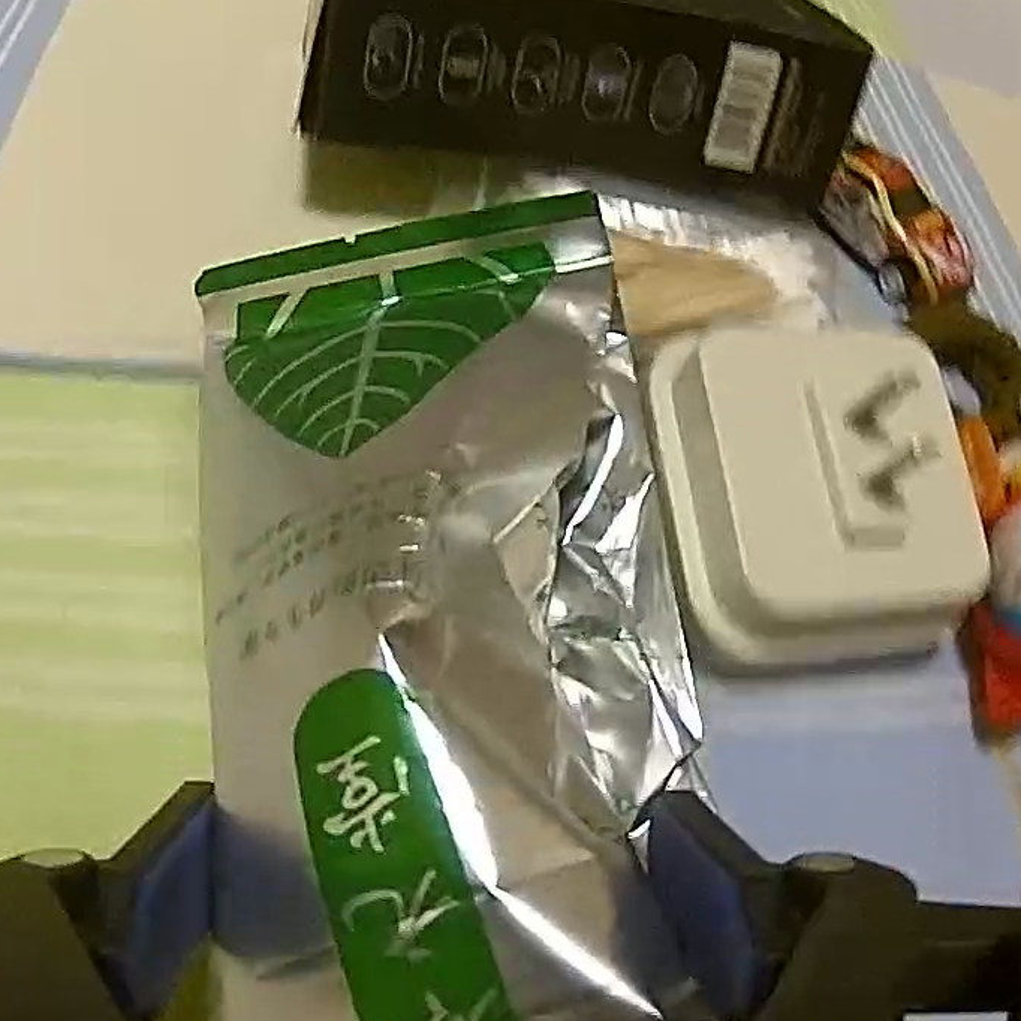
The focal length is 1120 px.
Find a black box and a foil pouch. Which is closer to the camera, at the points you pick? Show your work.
Black box: at (451, 33), depth ≈ 21.9 cm
Foil pouch: at (451, 681), depth ≈ 12.9 cm
Depths: 12.9 < 21.9
Closer to the camera: foil pouch
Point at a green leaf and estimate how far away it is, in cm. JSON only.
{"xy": [334, 364], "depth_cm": 15.7}
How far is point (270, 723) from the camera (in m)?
0.134
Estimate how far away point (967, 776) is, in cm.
20.0
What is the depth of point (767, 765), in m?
0.194
